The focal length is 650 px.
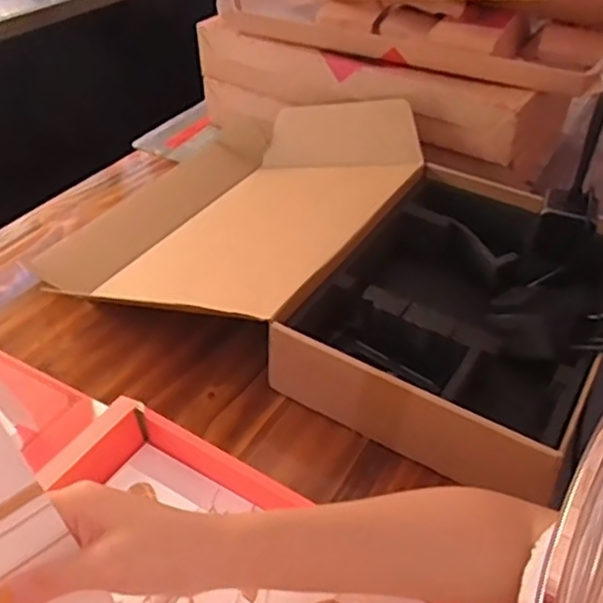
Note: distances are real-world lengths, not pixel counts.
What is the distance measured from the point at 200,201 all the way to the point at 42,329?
282mm

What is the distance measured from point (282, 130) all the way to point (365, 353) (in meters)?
0.413

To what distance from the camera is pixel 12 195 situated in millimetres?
2005

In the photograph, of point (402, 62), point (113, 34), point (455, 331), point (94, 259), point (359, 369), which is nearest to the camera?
point (359, 369)

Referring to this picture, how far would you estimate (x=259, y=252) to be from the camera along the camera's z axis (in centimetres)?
72.2

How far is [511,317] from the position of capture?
0.613m

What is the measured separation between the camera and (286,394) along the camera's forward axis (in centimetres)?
61.7

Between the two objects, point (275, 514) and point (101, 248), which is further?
point (101, 248)

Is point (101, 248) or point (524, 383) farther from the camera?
point (101, 248)

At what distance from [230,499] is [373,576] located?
0.497 feet

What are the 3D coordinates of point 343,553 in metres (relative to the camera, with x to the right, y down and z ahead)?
(0.024, 0.143, 0.365)

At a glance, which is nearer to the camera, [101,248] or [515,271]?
[515,271]

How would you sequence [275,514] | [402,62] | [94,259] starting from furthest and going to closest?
[402,62]
[94,259]
[275,514]

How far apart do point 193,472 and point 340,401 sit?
0.144 m

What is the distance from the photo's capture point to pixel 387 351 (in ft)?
2.050

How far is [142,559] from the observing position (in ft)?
1.069

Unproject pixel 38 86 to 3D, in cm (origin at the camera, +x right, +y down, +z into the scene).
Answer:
(-74.2, -60.6, 189.1)

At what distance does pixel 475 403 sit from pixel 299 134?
18.54 inches

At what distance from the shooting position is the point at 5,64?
1850 millimetres

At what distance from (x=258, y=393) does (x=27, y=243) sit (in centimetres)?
38.6

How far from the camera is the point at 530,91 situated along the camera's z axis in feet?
2.759

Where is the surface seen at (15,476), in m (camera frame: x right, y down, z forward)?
(-0.142, 0.087, 0.325)

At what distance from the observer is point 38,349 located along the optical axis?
0.669m
